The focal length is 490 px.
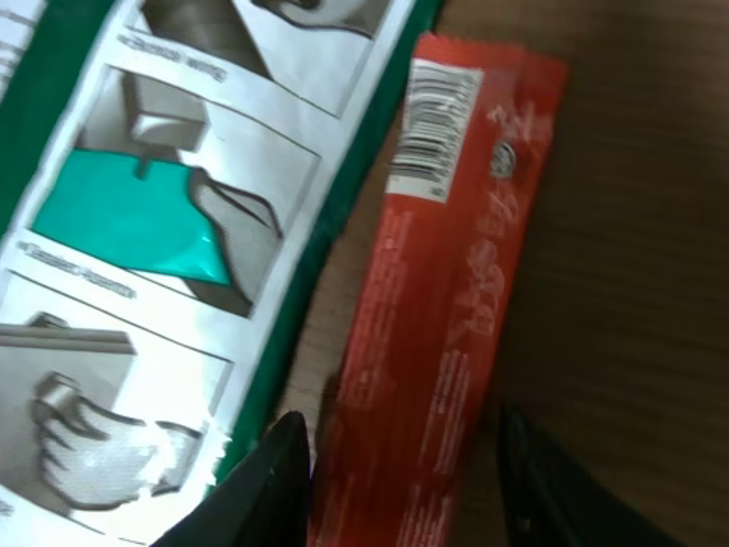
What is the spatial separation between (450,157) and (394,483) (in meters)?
0.066

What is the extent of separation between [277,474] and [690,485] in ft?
0.255

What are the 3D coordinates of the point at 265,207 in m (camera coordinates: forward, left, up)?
(0.100, 0.020, 0.013)

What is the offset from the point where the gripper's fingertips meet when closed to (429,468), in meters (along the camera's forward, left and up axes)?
(0.001, -0.008, -0.004)

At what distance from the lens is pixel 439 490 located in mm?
96

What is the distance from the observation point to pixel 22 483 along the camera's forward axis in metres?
0.098

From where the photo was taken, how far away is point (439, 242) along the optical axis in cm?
9.9

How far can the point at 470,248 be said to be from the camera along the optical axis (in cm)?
9.8

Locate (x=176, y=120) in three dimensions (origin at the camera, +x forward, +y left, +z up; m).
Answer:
(0.103, 0.038, 0.031)

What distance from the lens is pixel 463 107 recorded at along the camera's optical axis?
103 millimetres

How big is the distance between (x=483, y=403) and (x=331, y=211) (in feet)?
0.168

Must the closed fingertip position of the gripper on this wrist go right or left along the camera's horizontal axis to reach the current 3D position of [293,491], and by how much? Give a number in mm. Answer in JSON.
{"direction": "left", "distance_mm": 17}

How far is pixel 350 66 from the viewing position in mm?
106

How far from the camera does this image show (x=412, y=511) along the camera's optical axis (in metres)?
0.096

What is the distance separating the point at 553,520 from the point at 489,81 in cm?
8.4

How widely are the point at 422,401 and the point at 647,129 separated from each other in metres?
0.075

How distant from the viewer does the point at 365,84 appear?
0.107 meters

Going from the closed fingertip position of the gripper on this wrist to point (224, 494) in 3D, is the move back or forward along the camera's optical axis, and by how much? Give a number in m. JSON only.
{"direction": "back", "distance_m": 0.029}

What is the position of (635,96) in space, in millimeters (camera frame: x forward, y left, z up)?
(104, -59, 39)

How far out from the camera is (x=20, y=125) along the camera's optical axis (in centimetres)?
11.1

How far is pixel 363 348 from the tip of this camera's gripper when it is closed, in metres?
0.021

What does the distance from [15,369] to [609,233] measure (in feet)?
0.407
